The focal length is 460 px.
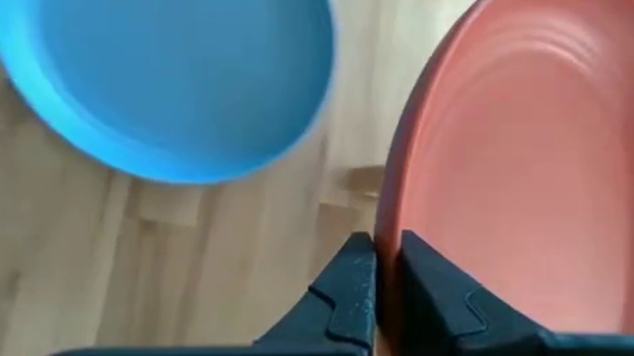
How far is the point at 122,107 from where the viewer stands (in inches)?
10.88

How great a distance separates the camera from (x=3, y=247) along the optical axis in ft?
0.828

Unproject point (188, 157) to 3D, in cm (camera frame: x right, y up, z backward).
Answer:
(-8.0, 1.3, -28.8)

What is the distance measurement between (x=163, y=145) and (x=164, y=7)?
0.087 meters

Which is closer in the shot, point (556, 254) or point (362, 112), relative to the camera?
point (556, 254)

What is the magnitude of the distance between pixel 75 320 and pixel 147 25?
0.180 metres

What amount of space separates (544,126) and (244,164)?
18.1cm

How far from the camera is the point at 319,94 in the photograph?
314 mm

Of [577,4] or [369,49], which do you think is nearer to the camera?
[577,4]

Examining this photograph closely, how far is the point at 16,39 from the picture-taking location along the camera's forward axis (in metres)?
0.238

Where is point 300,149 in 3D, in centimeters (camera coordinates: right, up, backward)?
(-1.1, 2.1, -34.0)

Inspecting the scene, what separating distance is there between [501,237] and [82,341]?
0.242 m

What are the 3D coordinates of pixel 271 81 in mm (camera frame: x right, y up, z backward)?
(-31, 67, -319)

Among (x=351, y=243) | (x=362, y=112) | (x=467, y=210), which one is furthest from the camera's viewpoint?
(x=362, y=112)

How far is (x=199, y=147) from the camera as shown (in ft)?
0.966

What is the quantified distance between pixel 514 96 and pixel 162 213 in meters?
0.221

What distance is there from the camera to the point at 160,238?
0.955ft

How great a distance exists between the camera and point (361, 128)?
0.365m

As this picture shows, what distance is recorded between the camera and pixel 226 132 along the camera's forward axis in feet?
0.999

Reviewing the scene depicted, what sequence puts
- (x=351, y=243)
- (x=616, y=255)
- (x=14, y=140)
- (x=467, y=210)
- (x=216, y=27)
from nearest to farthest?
(x=351, y=243) → (x=467, y=210) → (x=616, y=255) → (x=14, y=140) → (x=216, y=27)

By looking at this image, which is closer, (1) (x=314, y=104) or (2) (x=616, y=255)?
(2) (x=616, y=255)

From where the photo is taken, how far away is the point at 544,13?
15.6 centimetres

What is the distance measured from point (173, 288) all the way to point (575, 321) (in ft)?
0.750
